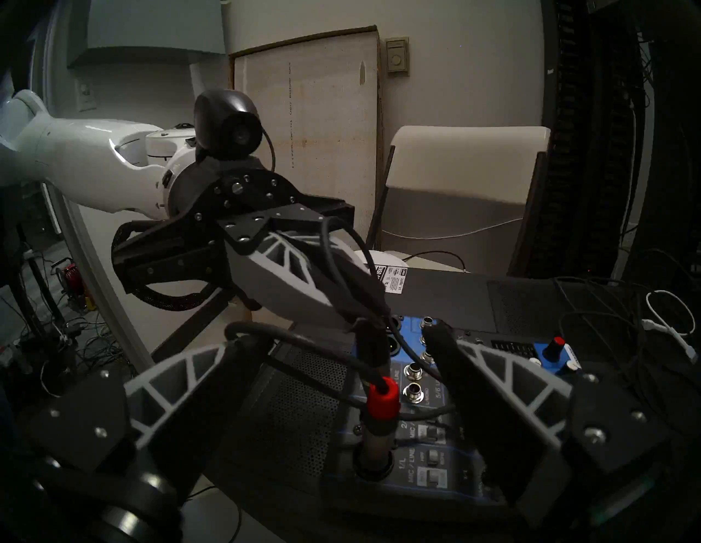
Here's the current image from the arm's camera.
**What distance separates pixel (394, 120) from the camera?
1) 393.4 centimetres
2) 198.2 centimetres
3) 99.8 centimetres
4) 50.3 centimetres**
3

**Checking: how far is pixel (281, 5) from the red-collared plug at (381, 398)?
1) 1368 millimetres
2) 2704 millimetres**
1

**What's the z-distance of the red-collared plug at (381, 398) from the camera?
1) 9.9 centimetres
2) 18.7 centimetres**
1

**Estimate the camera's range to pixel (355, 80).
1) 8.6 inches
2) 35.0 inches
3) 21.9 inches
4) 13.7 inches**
2

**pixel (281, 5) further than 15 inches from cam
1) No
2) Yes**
2

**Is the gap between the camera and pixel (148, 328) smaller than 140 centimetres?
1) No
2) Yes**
2

